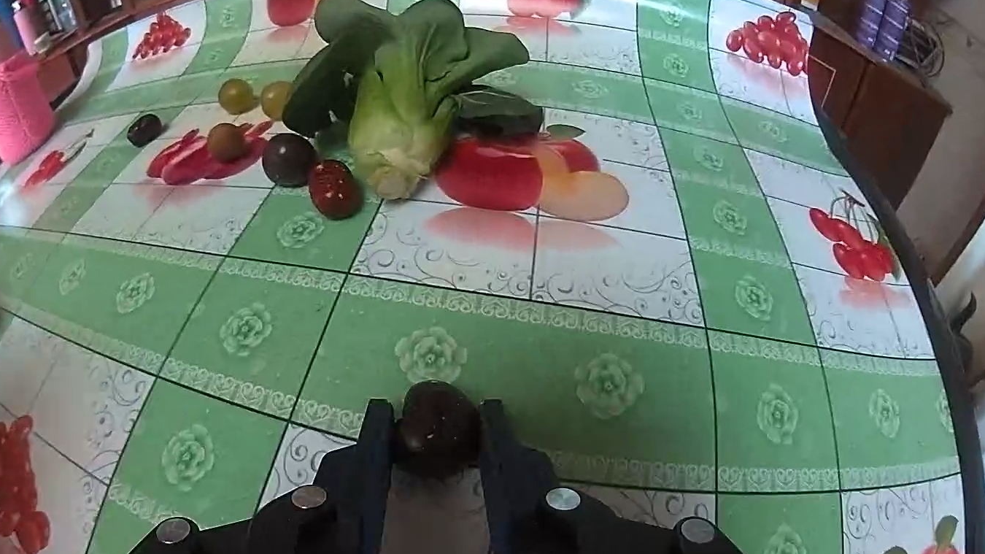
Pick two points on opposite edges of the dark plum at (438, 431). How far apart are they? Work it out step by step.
True span ≈ 2.6 cm
Endpoints: (438, 380), (438, 478)
Span in pixels = 478 − 380 = 98 px
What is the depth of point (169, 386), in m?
0.140
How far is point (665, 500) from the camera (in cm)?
10.7
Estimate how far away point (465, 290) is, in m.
0.158
